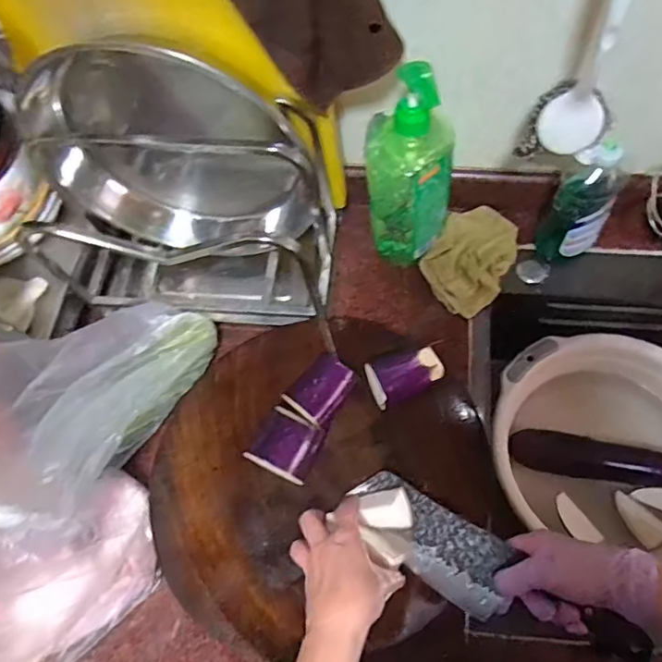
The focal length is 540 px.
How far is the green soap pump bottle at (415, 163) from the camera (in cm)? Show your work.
Endpoints: (408, 62), (408, 265)
True size ≈ 21.9 cm
Apparent size = 265 - 62 = 203 px
Distance = focal length * true size / apparent size = 540 * 21.9 / 203 = 58.3 cm
